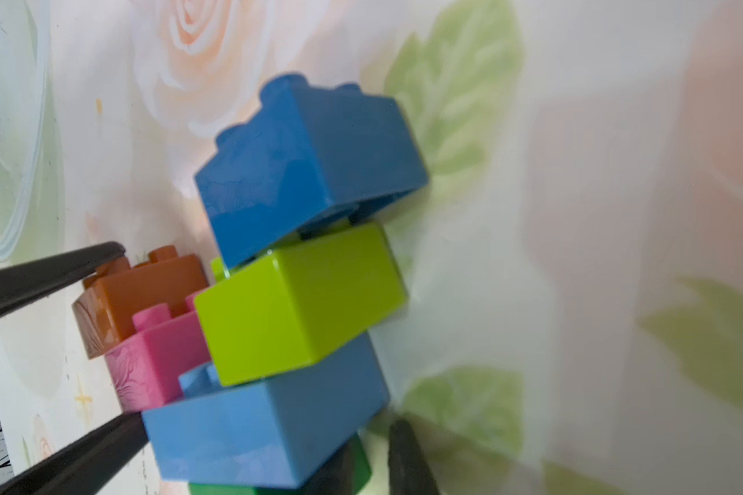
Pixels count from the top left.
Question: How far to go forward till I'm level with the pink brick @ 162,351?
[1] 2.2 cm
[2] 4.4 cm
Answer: [1]

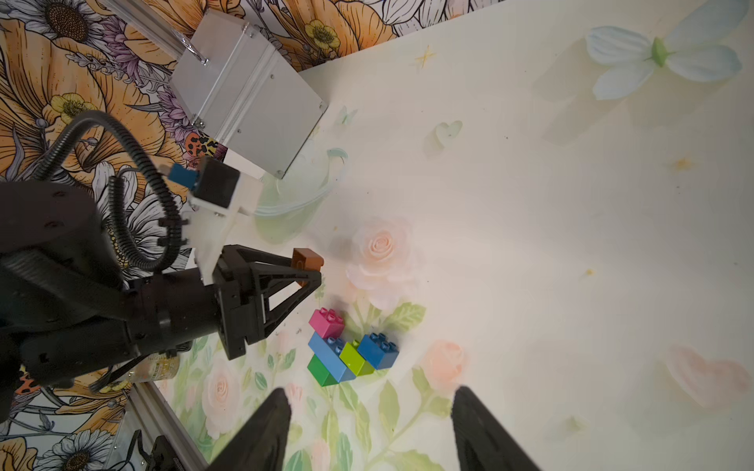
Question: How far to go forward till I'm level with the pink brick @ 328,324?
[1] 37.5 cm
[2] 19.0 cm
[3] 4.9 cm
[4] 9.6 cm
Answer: [2]

